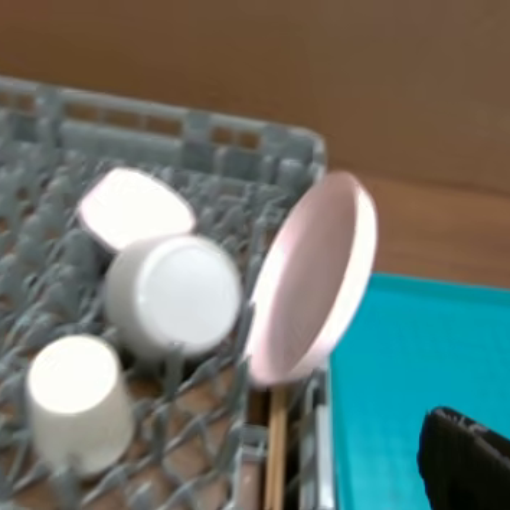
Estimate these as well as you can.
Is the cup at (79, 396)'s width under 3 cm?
no
